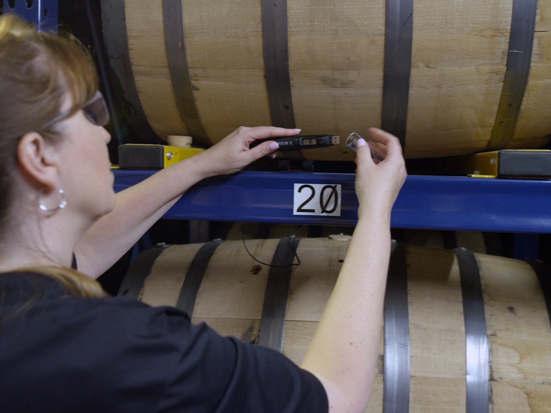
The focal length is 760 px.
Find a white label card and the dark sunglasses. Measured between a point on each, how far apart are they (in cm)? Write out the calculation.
White label card: at (317, 200), depth ≈ 138.7 cm
Dark sunglasses: at (88, 111), depth ≈ 107.3 cm
Offset in the image plane ≈ 37.4 cm
Depth offset = 138.7 - 107.3 = 31.4 cm
Straight-line distance = sqrt(offset in the image plane^2 + depth offset^2) = sqrt(37.4^2 + 31.4^2) = 48.8 cm
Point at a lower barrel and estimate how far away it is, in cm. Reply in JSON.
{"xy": [423, 317], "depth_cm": 145.7}
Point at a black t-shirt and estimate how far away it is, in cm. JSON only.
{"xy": [95, 358], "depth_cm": 90.0}
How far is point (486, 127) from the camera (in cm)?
141.9
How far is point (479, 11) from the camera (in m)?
1.289
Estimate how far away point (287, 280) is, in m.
1.550
